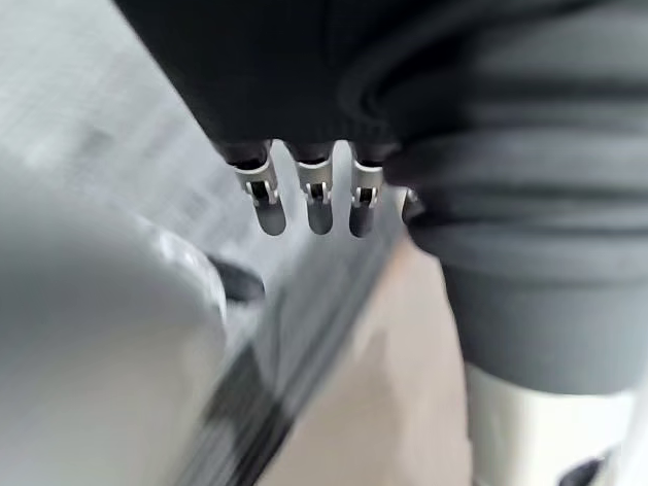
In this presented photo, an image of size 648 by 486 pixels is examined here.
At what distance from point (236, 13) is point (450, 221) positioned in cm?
5.5

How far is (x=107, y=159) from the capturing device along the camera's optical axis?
58.1 centimetres

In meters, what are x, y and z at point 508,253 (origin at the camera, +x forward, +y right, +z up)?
(0.059, 0.036, -0.002)

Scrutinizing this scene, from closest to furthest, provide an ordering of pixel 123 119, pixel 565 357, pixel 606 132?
1. pixel 606 132
2. pixel 565 357
3. pixel 123 119

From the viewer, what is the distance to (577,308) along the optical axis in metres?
0.061

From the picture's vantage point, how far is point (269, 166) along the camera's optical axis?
0.133 m

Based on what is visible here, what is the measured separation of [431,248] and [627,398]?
0.066m

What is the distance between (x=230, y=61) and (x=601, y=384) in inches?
4.32

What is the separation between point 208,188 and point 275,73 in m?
0.597

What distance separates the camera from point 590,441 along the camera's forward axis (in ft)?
0.267

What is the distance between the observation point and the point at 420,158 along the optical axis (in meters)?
0.061

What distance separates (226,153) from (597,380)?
12.3 centimetres

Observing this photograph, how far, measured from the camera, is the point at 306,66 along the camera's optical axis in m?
0.061

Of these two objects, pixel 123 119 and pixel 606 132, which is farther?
pixel 123 119

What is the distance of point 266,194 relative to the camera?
0.147 m

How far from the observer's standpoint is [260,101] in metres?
0.072

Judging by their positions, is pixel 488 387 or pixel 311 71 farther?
pixel 488 387

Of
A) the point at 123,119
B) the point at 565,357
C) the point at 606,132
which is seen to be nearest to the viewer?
the point at 606,132

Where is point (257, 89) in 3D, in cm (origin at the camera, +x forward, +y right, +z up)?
(6.9, -1.4, 3.3)

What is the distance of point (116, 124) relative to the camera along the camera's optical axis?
1.971ft

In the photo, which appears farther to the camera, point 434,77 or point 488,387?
point 488,387

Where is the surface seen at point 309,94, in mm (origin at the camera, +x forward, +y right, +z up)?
(68, -3, 32)
